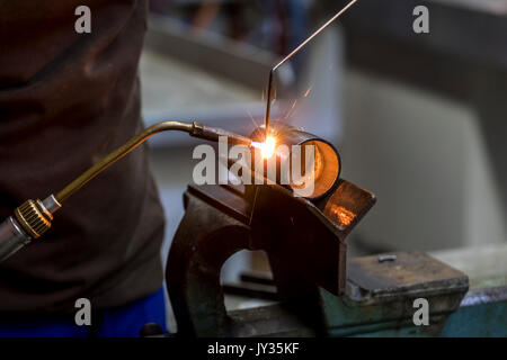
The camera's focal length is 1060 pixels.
**Question:** Find the distance between the brass torch fitting and the camera. Roughly is fine. Say it as you would aloud.
**Answer:** Eight hundred twenty-seven millimetres.

**Question:** Tell me the distance from the camera to the torch nozzle. Roughly is fine. Say it as you would aloud.
**Answer:** Eight hundred sixty-three millimetres.

**Question:** Tell me how far into the scene the point at (53, 6) sits, measured from the camera. Roughly is fine. Say it as you would aloud.
**Answer:** Nine hundred twenty-seven millimetres.

**Question:** How far is the point at (41, 174) from where the picture was taken? Roughly is fine. Say it as you would aloud.
**Answer:** Nine hundred fifty-six millimetres.

**Question:** From the camera's point of view, is the point at (73, 110) more than 600 millimetres away?
**Answer:** Yes.

**Question:** distance camera the point at (138, 181)
Roughly is fine. Say it as you would aloud.
**Answer:** One thousand fifty-two millimetres.

